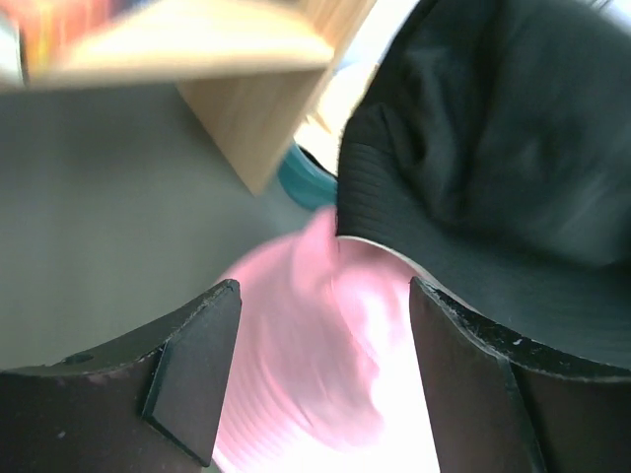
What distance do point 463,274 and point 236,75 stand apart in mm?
368

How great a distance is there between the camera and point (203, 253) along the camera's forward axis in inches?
16.41

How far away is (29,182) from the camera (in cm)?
36.6

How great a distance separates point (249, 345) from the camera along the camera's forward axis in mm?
247

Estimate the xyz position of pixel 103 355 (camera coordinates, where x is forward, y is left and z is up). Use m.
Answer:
(0.076, 0.043, -0.023)

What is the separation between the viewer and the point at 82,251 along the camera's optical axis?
1.170ft

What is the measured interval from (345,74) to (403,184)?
458mm

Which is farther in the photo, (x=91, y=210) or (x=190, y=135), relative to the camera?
(x=190, y=135)

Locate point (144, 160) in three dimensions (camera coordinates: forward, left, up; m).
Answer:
(0.444, 0.204, 0.089)

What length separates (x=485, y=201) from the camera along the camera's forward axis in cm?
18.6

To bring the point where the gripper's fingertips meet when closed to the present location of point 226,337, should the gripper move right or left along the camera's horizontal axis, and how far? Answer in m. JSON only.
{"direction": "left", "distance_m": 0.033}

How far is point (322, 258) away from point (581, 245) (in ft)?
0.412

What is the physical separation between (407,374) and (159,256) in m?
0.298

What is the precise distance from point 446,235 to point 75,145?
40.6 centimetres

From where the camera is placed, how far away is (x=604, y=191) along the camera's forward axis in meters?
0.173

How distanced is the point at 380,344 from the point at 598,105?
14.3 cm

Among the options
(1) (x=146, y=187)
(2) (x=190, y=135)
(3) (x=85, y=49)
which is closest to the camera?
(3) (x=85, y=49)

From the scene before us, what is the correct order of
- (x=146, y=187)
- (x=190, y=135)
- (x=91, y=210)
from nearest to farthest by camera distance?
(x=91, y=210) → (x=146, y=187) → (x=190, y=135)

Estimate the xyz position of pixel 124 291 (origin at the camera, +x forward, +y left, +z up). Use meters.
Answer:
(0.356, 0.182, -0.050)

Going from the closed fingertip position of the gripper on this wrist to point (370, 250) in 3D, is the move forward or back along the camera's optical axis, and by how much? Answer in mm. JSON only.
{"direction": "forward", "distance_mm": 46}

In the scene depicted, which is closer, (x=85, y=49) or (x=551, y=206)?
(x=551, y=206)

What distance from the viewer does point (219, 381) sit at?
122 millimetres

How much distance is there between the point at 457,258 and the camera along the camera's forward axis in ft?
0.612

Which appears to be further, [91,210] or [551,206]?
[91,210]

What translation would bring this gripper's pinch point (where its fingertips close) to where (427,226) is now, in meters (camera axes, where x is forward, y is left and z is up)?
(0.040, -0.052, 0.025)

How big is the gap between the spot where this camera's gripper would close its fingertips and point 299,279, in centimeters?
6.5

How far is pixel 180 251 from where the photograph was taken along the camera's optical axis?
40.6cm
